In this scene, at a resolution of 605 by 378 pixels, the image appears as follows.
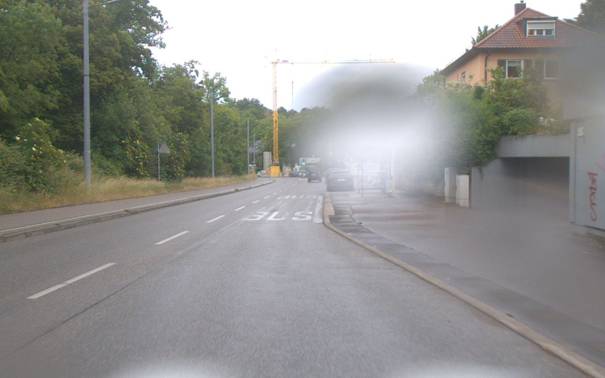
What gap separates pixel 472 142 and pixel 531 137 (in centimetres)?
206

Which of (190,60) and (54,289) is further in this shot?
(190,60)

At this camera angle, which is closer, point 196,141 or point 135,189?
point 135,189

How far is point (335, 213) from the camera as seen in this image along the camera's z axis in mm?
19966

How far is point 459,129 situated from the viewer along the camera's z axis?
23215 mm

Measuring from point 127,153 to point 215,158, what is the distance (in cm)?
3493

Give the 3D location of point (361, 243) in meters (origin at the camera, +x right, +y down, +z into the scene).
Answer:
(1.19, 1.04, 13.30)

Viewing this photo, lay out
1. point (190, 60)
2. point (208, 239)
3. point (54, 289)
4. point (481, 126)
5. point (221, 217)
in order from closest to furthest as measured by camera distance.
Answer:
1. point (54, 289)
2. point (208, 239)
3. point (221, 217)
4. point (481, 126)
5. point (190, 60)

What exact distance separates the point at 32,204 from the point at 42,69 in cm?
1099

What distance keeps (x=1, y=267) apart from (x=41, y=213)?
10.9 metres

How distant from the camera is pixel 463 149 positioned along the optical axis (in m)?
23.2

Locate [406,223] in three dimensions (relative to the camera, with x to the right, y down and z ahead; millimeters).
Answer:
(2673, 847, 16950)

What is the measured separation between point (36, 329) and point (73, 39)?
1373 inches

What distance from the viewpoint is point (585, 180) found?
13.0 meters

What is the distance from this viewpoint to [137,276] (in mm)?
9318

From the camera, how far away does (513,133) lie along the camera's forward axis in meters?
23.5

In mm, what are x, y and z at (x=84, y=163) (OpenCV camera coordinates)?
(-10642, -1181, 32082)

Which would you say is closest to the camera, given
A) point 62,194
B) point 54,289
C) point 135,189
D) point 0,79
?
point 54,289

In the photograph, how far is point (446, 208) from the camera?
20.8 metres

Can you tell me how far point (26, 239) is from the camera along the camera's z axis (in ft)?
47.0

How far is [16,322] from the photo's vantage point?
6.54 metres

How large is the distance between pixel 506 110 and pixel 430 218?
27.4ft

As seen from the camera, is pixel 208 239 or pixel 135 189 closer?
pixel 208 239
